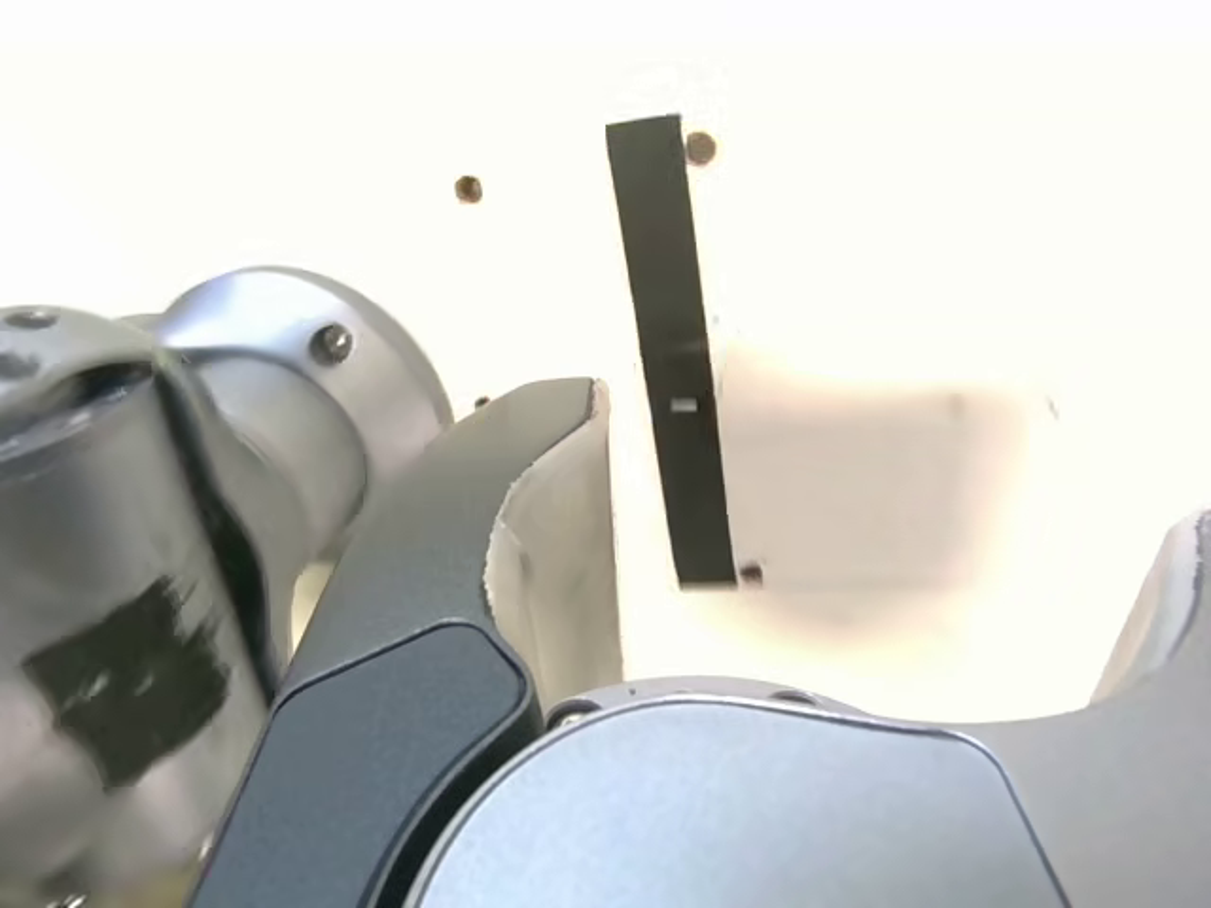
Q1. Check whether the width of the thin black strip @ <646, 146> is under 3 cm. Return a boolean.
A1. true

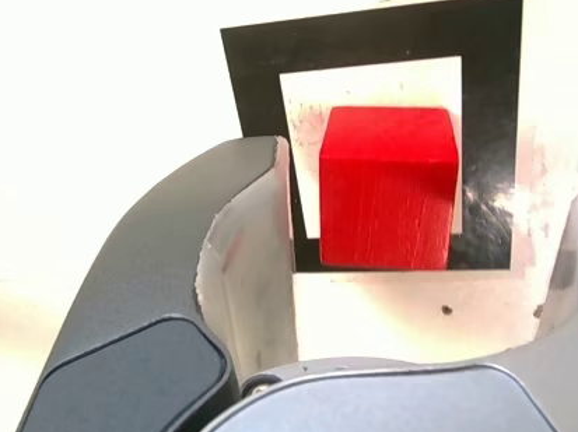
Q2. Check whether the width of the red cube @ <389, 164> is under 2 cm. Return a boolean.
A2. false

